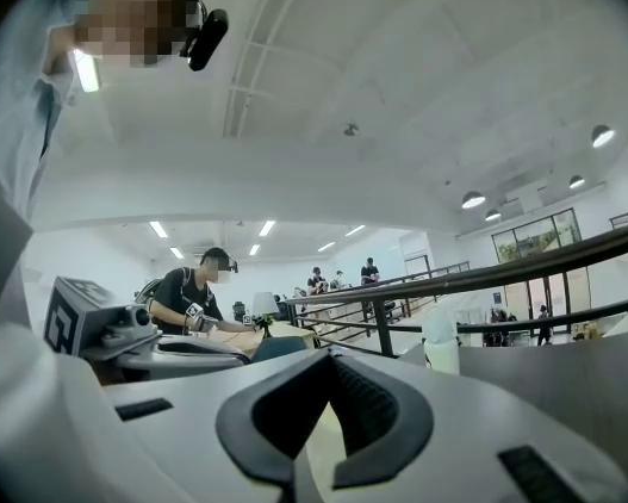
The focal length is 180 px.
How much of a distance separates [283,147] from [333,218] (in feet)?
4.573

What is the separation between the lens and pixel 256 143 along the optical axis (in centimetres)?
245.9

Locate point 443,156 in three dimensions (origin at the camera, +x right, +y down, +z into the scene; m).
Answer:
(2.790, -2.126, 3.142)

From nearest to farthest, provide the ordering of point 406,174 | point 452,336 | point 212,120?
point 452,336
point 212,120
point 406,174

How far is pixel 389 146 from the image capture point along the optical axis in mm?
3039

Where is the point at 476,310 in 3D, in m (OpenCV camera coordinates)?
(5.639, 2.030, 4.704)

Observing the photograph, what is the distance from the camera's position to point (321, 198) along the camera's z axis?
9.270 feet

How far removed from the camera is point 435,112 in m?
2.235

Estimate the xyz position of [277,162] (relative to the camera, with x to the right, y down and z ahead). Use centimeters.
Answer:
(-56.5, -133.1, 256.3)

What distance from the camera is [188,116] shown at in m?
1.859

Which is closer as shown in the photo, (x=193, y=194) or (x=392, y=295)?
(x=392, y=295)

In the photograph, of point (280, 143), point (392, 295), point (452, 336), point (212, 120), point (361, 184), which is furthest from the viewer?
point (361, 184)

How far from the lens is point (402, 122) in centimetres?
252.2

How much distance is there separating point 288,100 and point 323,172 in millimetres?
1221

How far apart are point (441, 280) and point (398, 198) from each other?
3646 mm

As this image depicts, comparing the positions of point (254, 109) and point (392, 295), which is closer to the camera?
point (392, 295)

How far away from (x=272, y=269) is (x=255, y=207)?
3319mm

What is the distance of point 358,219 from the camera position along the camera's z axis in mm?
3107

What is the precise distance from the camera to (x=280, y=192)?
252.6 cm

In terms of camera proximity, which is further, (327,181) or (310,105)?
(327,181)

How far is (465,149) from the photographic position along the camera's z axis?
9.293 ft

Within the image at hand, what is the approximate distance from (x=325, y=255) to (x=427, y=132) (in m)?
4.252

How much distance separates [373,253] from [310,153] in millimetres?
3841
